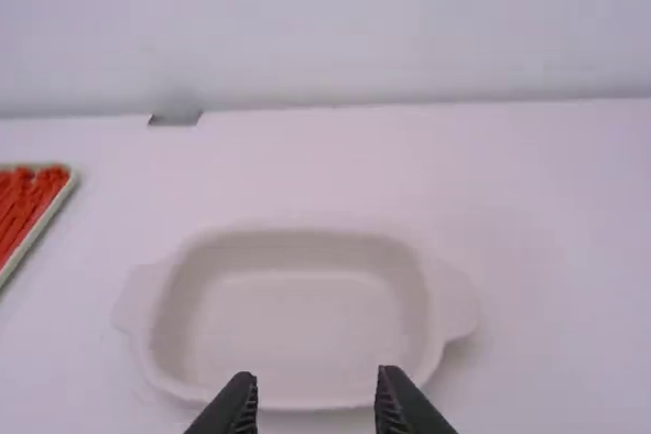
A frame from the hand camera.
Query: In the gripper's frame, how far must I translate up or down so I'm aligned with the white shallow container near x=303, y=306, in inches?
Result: down 5 in
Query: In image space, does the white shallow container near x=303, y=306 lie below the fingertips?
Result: no
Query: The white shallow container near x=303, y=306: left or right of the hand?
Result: left
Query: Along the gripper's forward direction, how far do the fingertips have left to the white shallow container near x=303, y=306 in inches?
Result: about 8 in
